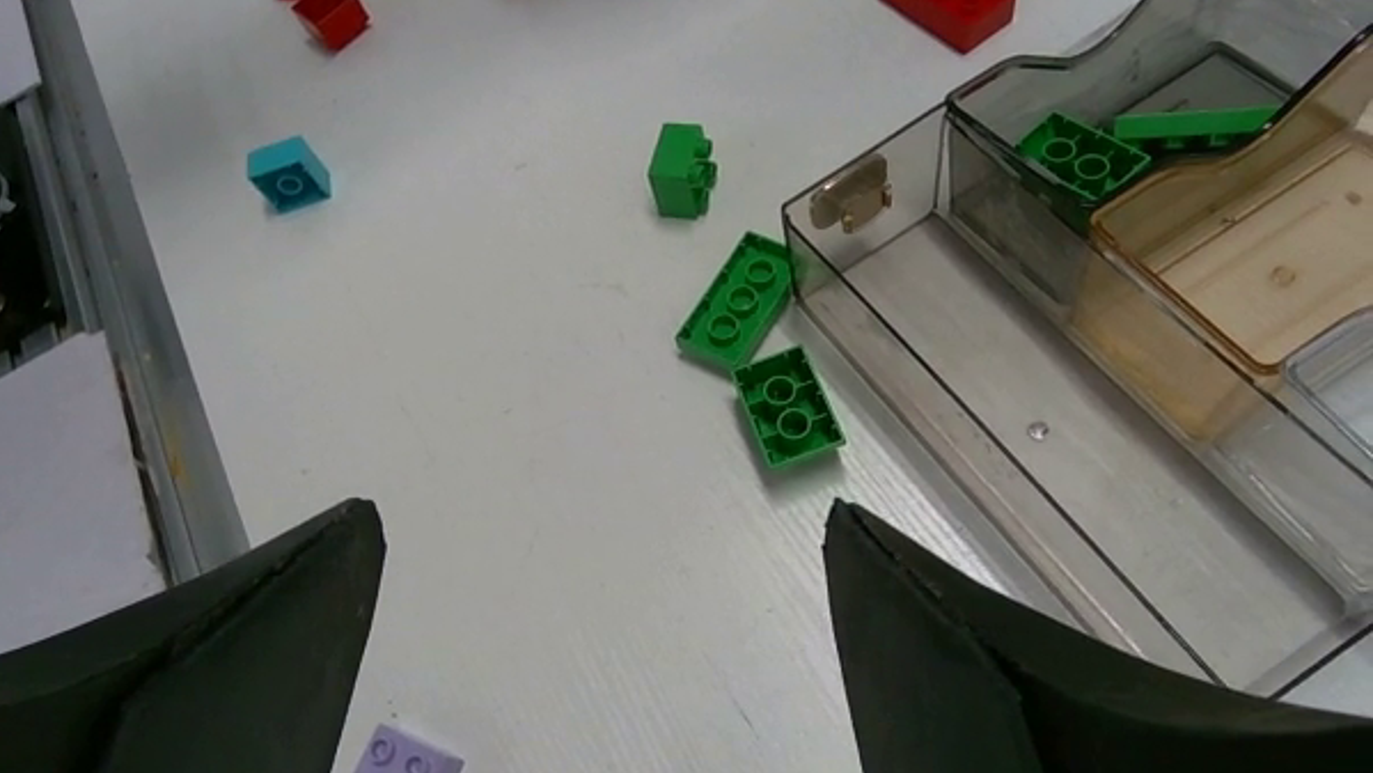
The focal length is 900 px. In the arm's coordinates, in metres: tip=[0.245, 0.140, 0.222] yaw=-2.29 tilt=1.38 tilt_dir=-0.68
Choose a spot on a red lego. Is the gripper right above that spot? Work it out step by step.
Red lego: at (963, 3)
Going straight down, the gripper lands at: (735, 729)
Offset right in the image: about 0.128 m
Offset up in the image: about 0.326 m
Image right, in the arm's axes = (cos(yaw), sin(yaw)) = (cos(-2.29), sin(-2.29)) = (-0.659, -0.752)
Image up, in the arm's axes = (-sin(yaw), cos(yaw)) = (0.752, -0.659)
Move = offset right * image right + offset up * image up = 0.128 * (-0.659, -0.752) + 0.326 * (0.752, -0.659) = (0.161, -0.311) m
New position = tip + move = (0.245, 0.140) + (0.161, -0.311) = (0.406, -0.171) m
Distance to move = sqrt(0.161^2 + (-0.311)^2) = 0.350 m
Lined up (within 0.02 m)? 0.350 >= 0.02, so no
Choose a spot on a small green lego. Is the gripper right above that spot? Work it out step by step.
Small green lego: at (743, 301)
Going straight down, the gripper lands at: (735, 729)
Offset right in the image: about 0.012 m
Offset up in the image: about 0.182 m
Image right, in the arm's axes = (cos(yaw), sin(yaw)) = (cos(-2.29), sin(-2.29)) = (-0.659, -0.752)
Image up, in the arm's axes = (-sin(yaw), cos(yaw)) = (0.752, -0.659)
Move = offset right * image right + offset up * image up = 0.012 * (-0.659, -0.752) + 0.182 * (0.752, -0.659) = (0.129, -0.129) m
New position = tip + move = (0.245, 0.140) + (0.129, -0.129) = (0.374, 0.011) m
Distance to move = sqrt(0.129^2 + (-0.129)^2) = 0.182 m
Lined up (within 0.02 m)? 0.182 >= 0.02, so no
